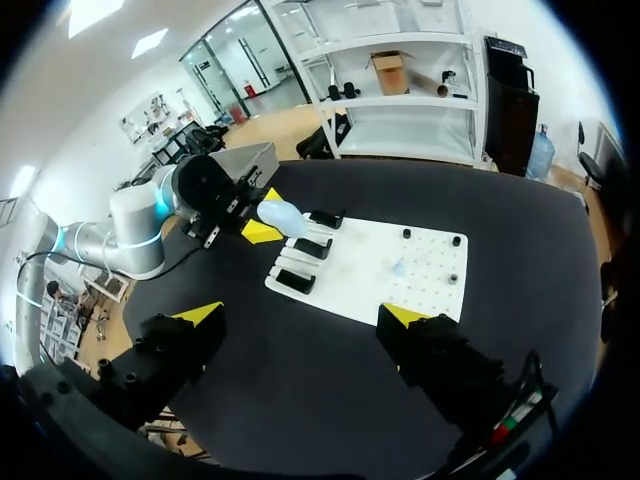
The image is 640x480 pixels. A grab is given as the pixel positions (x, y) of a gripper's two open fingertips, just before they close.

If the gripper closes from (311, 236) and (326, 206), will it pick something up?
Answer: Yes

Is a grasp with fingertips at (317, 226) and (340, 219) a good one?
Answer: No

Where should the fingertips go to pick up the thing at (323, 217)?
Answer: [[332, 237], [339, 211]]

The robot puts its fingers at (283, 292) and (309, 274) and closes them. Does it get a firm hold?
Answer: Yes

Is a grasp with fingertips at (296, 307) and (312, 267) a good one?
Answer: Yes

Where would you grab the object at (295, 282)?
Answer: [[293, 298], [304, 272]]

